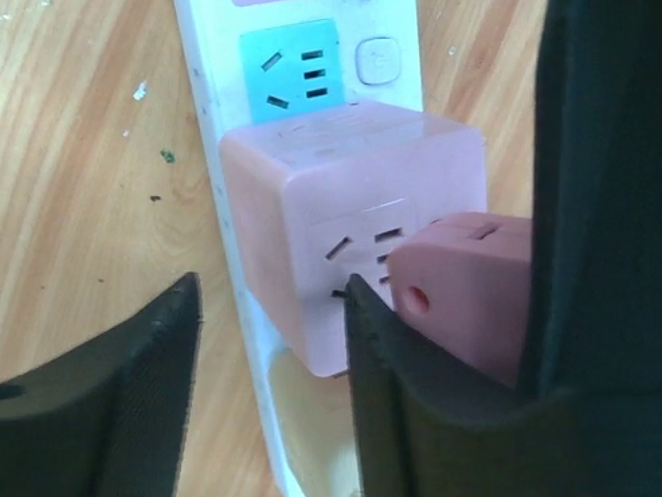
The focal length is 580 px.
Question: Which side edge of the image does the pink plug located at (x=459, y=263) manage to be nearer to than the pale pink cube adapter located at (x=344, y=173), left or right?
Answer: Right

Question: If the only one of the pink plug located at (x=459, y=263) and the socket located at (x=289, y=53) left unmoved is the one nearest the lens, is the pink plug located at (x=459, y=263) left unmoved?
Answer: Yes

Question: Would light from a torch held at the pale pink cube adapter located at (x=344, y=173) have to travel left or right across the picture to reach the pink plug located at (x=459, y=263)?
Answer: Right

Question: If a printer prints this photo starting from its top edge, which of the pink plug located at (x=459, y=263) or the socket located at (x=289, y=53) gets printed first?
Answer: The socket

